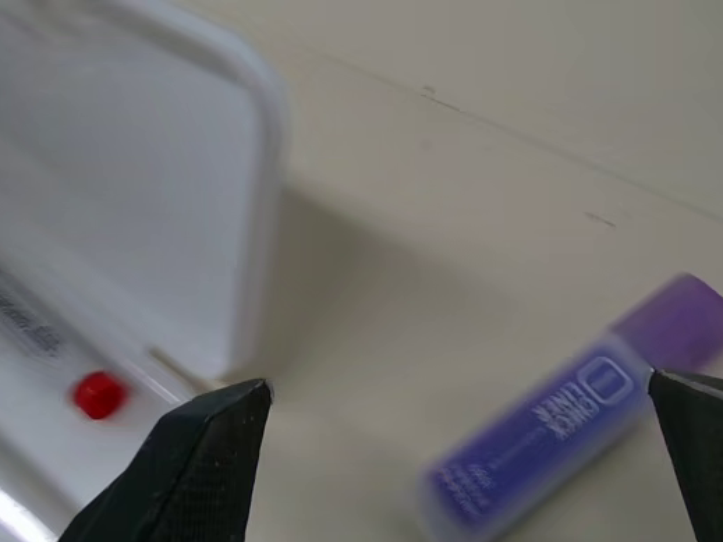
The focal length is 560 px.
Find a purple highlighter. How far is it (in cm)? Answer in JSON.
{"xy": [571, 420], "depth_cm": 15.4}
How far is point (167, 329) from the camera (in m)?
0.18
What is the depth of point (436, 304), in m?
0.19
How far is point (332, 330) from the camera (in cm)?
18.0
